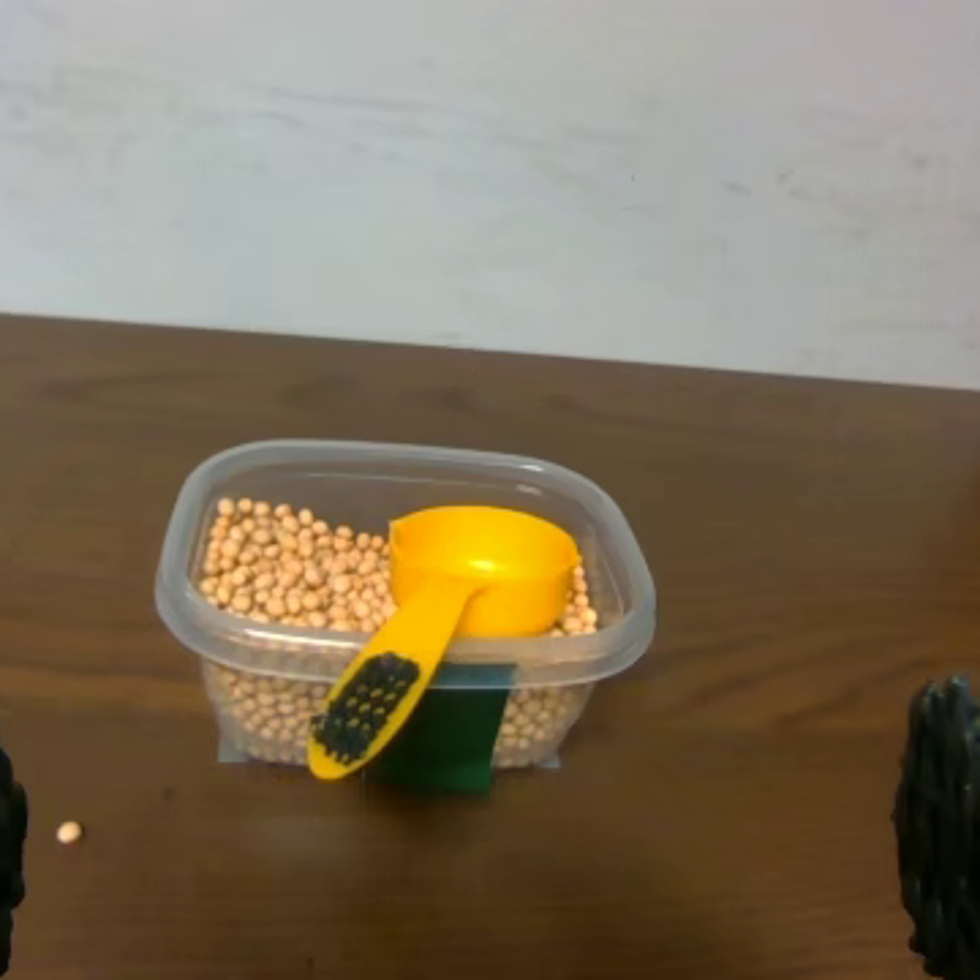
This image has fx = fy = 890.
In the left-right direction, the yellow scoop at pixel (485, 559) is displaced from the claw by 1.5 centimetres to the right.
For the fingertips to be even with the yellow scoop at pixel (485, 559), the arm must advance 19.8 centimetres.
